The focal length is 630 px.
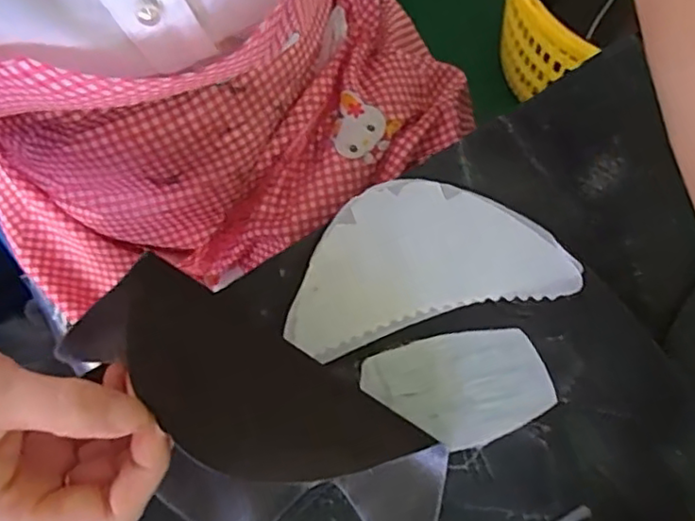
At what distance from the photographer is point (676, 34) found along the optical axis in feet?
0.801

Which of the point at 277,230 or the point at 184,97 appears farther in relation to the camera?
the point at 277,230

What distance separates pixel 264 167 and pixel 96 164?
107 millimetres

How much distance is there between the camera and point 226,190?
0.424 metres

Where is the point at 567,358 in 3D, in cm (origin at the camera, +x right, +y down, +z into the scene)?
(10.8, 4.8, 30.6)

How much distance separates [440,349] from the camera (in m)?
0.312

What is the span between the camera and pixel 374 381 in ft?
1.008

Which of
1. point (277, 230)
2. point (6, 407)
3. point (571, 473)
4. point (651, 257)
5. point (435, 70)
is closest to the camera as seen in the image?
point (6, 407)

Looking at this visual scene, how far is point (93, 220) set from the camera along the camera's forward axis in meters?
0.438

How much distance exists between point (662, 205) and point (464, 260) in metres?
0.112

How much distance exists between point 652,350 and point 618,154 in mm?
111

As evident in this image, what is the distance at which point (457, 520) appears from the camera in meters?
0.287

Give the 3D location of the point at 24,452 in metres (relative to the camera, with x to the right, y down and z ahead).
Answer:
(-0.122, 0.072, 0.236)

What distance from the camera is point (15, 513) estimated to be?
0.728ft

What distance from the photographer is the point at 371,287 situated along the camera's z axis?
1.057 feet

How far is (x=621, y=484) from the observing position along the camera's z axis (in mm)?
291

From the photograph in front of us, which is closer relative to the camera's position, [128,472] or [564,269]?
[128,472]

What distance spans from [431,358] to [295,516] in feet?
0.323

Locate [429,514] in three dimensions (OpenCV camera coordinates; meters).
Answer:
(0.037, 0.115, 0.283)

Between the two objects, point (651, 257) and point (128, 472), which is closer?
point (128, 472)

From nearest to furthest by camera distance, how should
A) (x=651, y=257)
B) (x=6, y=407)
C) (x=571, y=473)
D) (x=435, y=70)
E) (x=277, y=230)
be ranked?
(x=6, y=407), (x=571, y=473), (x=651, y=257), (x=277, y=230), (x=435, y=70)

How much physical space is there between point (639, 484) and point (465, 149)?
0.622ft

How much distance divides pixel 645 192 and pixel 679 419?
0.119 metres
